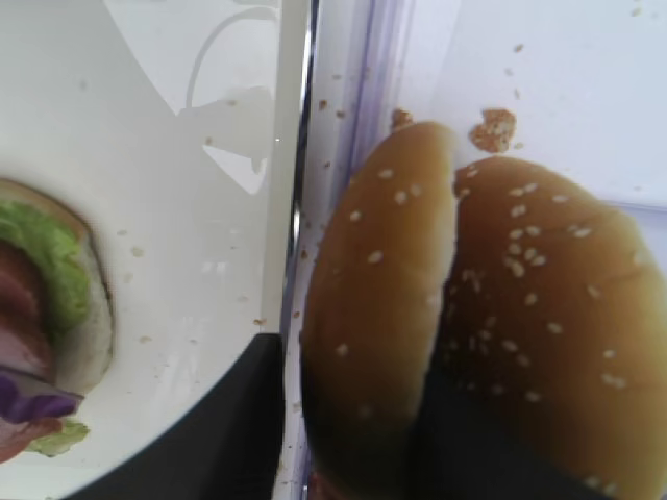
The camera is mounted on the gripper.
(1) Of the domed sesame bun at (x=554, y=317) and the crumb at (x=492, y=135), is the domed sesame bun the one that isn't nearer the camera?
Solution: no
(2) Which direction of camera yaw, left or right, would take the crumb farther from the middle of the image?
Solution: left
